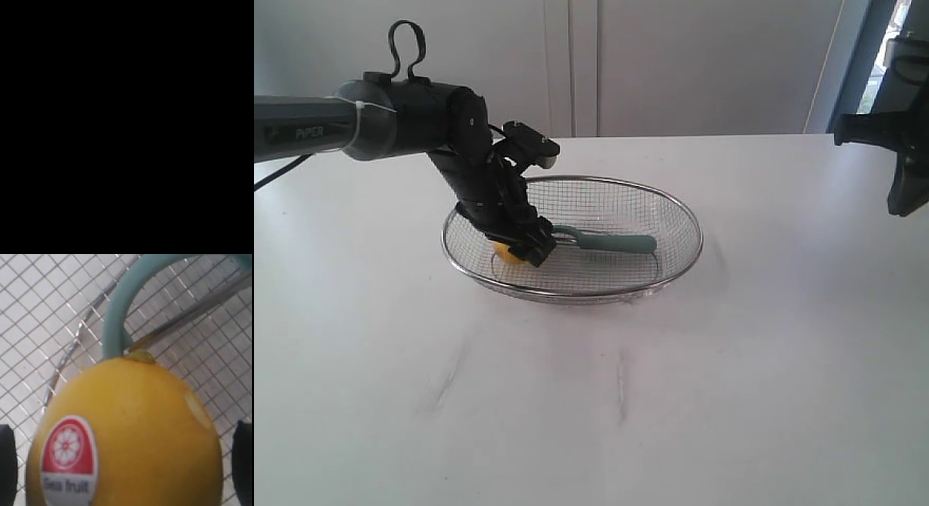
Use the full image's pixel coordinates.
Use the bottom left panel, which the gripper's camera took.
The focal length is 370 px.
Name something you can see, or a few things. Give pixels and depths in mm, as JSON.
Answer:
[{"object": "red sticker", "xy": [68, 463], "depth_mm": 91}, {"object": "lemon", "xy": [125, 451], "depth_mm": 90}]

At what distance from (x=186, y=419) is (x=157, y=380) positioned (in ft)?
0.042

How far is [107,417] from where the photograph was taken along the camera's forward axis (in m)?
0.093

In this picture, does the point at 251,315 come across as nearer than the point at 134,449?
No

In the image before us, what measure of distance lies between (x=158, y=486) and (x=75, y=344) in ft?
0.289

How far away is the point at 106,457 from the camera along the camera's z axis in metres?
0.090

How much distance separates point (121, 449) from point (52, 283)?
0.319 feet

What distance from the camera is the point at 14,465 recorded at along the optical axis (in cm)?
11.7

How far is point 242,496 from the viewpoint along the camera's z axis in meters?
0.115

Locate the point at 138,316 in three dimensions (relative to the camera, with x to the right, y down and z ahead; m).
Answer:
(0.005, -0.025, 0.149)

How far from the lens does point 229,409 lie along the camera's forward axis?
0.469 ft

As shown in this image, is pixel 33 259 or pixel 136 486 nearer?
pixel 136 486

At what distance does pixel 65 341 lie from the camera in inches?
6.41

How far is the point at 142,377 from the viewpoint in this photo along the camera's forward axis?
10.0 centimetres

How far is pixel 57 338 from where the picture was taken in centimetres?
16.4

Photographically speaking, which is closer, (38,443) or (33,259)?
(38,443)

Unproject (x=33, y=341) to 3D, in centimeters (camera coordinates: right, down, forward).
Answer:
(-4.0, -1.7, 16.0)

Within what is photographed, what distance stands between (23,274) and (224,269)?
86 mm
